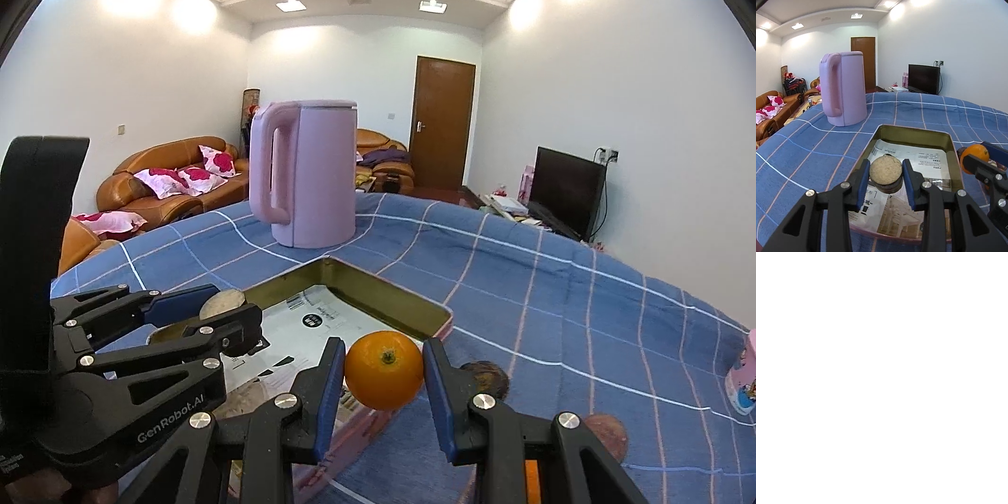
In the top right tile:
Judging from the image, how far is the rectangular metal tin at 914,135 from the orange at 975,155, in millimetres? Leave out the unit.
150
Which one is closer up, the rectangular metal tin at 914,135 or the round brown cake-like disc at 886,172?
round brown cake-like disc
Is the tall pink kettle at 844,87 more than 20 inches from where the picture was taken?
no
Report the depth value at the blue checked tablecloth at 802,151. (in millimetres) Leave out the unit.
229
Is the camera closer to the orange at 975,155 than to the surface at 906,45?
yes
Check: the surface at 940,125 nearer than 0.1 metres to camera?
no
